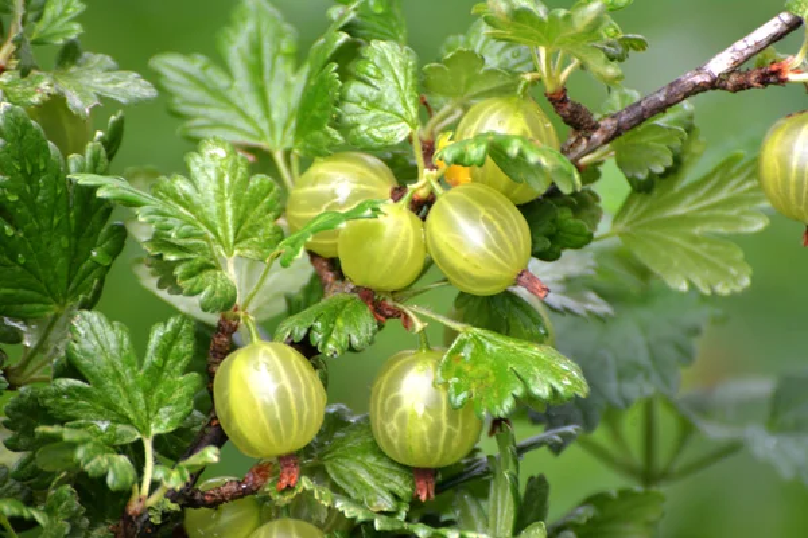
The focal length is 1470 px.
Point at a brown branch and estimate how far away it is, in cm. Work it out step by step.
Pixel: (694, 85)
Endpoints: (564, 152), (799, 26)
Size in pixels = √((799 − 564)² + (152 − 26)²) = 267 px
Physical size ≈ 4.0 cm
Distance from the camera = focal length × physical size ÷ size in pixels = 1470 × 4.0 ÷ 267 = 22.0 cm
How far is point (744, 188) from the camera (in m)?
0.27
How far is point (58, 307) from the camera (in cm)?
22.7
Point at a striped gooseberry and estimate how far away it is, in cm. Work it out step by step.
Pixel: (419, 413)
Endpoints: (388, 361), (450, 464)
Size in pixels = √((450 − 388)² + (464 − 361)²) = 120 px
Physical size ≈ 1.8 cm
Distance from the camera = focal length × physical size ÷ size in pixels = 1470 × 1.8 ÷ 120 = 22.1 cm
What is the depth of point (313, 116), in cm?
23.8
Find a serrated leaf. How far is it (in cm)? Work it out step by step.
Pixel: (205, 218)
Endpoints: (76, 175), (270, 253)
Size in pixels = √((270 − 76)² + (253 − 175)²) = 209 px
Physical size ≈ 3.1 cm
Distance from the camera = focal length × physical size ÷ size in pixels = 1470 × 3.1 ÷ 209 = 21.8 cm
